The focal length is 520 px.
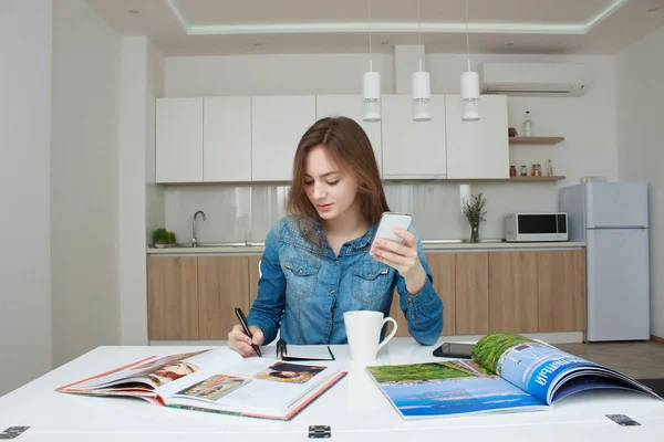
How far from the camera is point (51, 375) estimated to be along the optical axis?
1.06 metres

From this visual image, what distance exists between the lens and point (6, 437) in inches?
28.2

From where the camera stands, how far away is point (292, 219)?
5.21ft

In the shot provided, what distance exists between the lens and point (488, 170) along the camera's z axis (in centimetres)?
454

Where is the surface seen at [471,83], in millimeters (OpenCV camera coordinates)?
(635, -625, 2344)

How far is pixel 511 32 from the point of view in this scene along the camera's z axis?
14.3ft

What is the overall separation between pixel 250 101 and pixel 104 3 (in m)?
1.33

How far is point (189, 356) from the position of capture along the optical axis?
3.65 ft

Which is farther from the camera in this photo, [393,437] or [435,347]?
[435,347]

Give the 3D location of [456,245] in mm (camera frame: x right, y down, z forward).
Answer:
(1028, 206, 4266)

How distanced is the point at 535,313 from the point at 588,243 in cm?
75

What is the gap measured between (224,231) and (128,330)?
1.18 meters

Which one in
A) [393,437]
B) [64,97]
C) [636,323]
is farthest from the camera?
[636,323]

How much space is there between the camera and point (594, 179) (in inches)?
185

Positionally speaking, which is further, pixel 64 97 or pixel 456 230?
pixel 456 230

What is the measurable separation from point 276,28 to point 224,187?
1491mm

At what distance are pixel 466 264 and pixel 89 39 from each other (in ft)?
11.1

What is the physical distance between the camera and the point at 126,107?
14.1 feet

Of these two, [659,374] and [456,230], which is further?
[456,230]

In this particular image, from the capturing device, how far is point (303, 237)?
5.04ft

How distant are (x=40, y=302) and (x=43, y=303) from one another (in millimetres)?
30

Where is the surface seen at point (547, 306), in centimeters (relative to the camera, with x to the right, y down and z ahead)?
(181, 72, 434)

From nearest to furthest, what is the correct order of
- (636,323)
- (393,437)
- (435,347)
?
(393,437)
(435,347)
(636,323)
